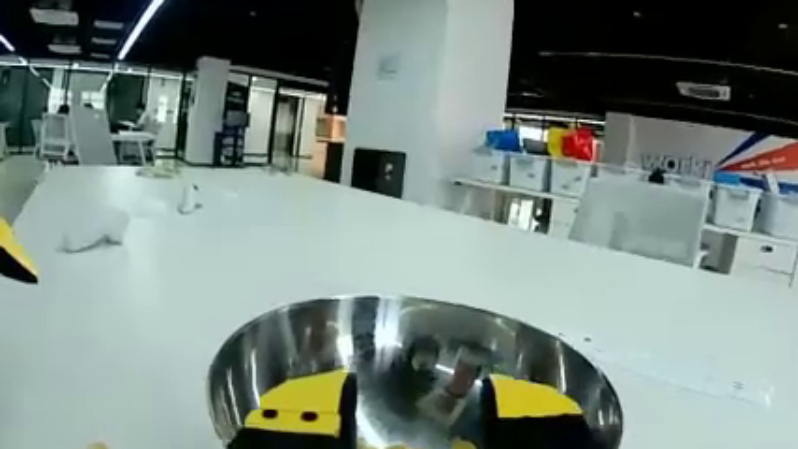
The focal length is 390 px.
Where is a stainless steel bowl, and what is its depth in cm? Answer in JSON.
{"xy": [421, 354], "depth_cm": 23.4}
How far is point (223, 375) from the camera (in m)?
0.15
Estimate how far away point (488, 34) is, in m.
3.30
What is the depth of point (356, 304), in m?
0.26
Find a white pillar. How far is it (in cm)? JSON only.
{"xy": [434, 36], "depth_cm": 294.0}
